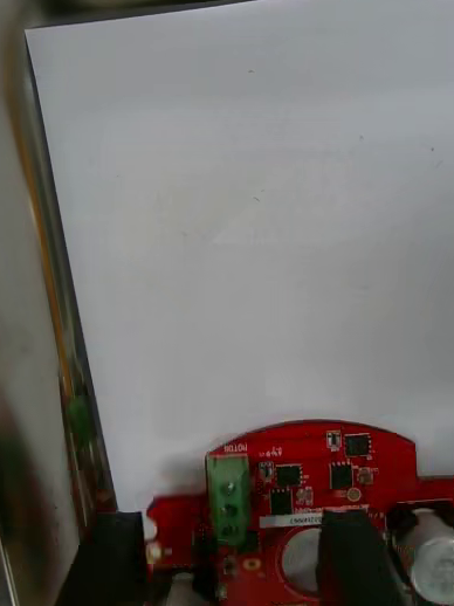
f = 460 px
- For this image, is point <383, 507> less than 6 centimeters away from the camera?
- No.
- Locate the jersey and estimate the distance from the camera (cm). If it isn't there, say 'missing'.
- missing
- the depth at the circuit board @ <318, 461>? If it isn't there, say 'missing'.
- Around 11.7 centimeters.
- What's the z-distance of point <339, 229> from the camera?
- Around 10.8 centimeters.
